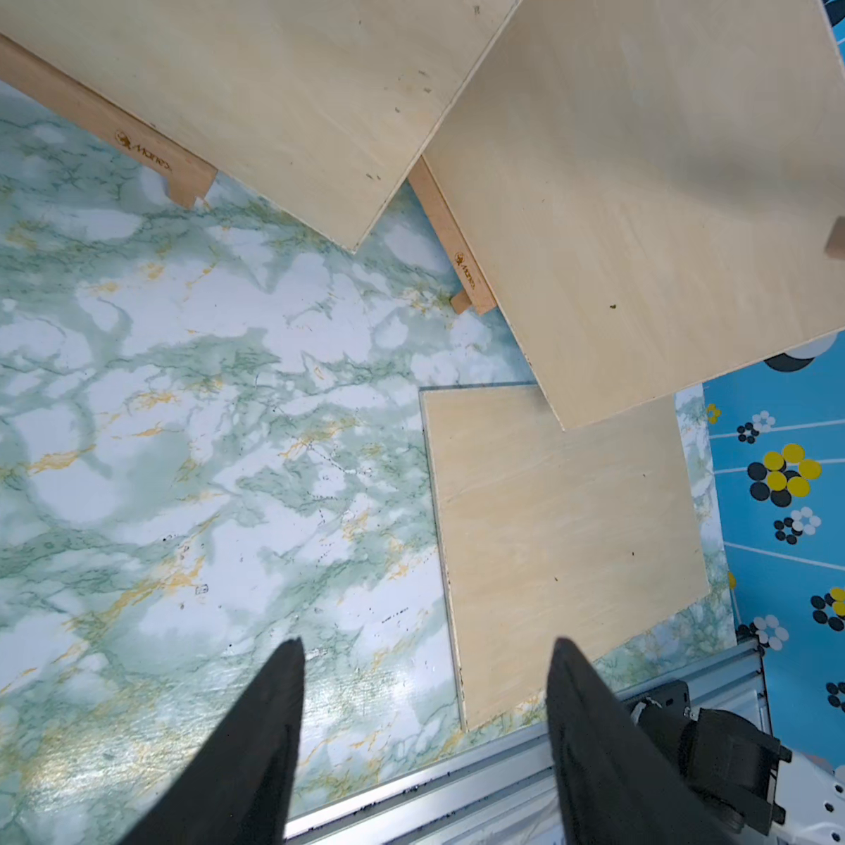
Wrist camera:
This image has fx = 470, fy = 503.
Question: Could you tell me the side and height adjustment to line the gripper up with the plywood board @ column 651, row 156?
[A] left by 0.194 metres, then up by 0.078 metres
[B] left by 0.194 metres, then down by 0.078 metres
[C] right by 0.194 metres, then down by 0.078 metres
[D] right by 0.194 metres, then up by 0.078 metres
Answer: D

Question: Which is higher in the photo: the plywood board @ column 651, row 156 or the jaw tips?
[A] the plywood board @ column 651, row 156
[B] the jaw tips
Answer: A

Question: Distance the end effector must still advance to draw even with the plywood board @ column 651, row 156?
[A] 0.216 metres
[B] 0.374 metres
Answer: B

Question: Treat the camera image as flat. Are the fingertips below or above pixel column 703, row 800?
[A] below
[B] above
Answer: B

